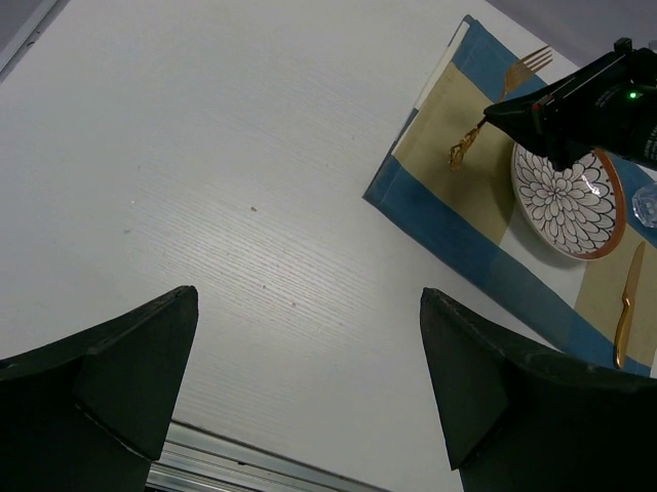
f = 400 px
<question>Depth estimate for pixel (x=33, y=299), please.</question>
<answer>12.9 inches</answer>
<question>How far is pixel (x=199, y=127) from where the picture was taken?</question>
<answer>16.3 inches</answer>
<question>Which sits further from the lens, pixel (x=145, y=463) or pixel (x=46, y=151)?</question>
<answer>pixel (x=46, y=151)</answer>
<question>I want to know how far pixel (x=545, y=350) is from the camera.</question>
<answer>3.4 inches</answer>
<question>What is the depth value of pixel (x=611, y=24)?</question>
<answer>24.1 inches</answer>
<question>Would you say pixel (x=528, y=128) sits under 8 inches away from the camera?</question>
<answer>no</answer>
